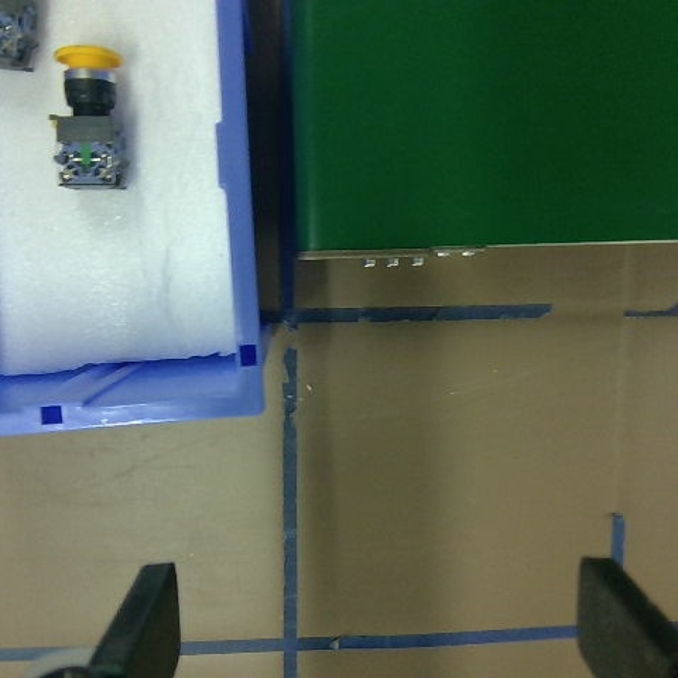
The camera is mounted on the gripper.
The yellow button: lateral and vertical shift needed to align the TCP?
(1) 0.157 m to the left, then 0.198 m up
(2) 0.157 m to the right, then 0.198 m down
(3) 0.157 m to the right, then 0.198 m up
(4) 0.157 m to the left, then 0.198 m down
1
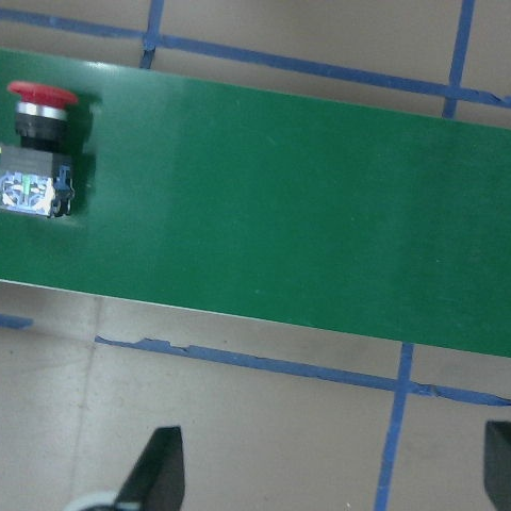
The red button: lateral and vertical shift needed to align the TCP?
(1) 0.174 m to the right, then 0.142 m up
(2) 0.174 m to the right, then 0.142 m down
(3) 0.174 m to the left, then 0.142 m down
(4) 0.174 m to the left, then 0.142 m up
4
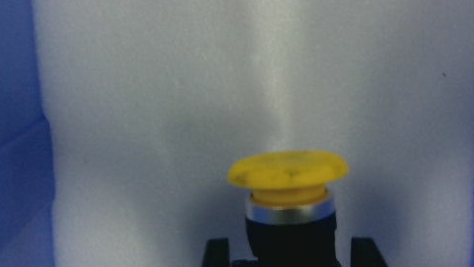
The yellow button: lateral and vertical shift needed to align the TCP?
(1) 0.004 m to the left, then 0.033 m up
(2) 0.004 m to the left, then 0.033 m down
1
